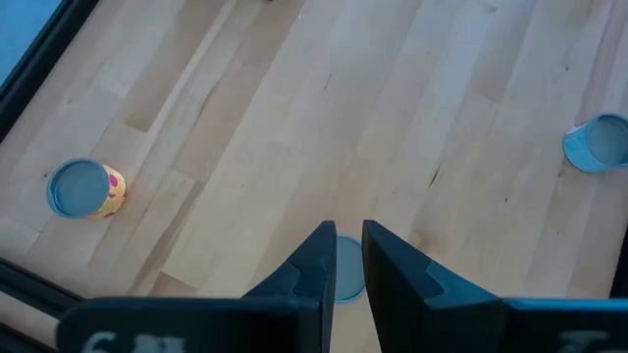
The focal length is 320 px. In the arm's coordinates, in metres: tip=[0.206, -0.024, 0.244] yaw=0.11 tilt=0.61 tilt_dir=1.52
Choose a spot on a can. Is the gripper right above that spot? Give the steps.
Can: at (85, 182)
Going straight down, the gripper lands at: (302, 254)
Offset right in the picture ≈ -0.231 m
Offset up in the picture ≈ 0.073 m
Picture right, in the arm's axes = (cos(yaw), sin(yaw)) = (cos(0.11), sin(0.11)) = (0.994, 0.110)
Picture up, in the arm's axes = (-sin(yaw), cos(yaw)) = (-0.110, 0.994)
Move = offset right × picture right + offset up × picture up = -0.231 × (0.994, 0.110) + 0.073 × (-0.110, 0.994) = (-0.238, 0.047) m
Goal = tip + move = (0.206, -0.024) + (-0.238, 0.047) = (-0.032, 0.023) m
Distance to move = √((-0.238)² + 0.047²) = 0.243 m
Lined up (within 0.02 m)? 0.243 ≥ 0.02, so no
